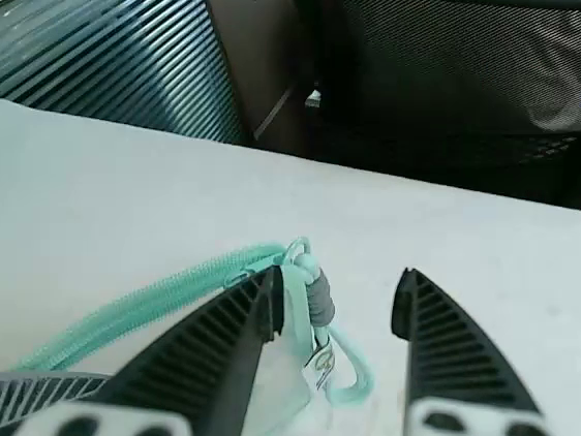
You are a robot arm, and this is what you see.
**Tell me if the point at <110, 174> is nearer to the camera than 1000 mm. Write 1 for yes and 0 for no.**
1

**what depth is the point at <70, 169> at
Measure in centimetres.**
53.7 cm

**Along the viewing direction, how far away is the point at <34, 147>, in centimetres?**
57.0 cm

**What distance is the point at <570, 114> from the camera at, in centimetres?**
58.5 cm

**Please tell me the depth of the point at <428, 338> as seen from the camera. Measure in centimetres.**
10.0 cm

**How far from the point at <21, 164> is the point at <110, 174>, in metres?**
0.118 m

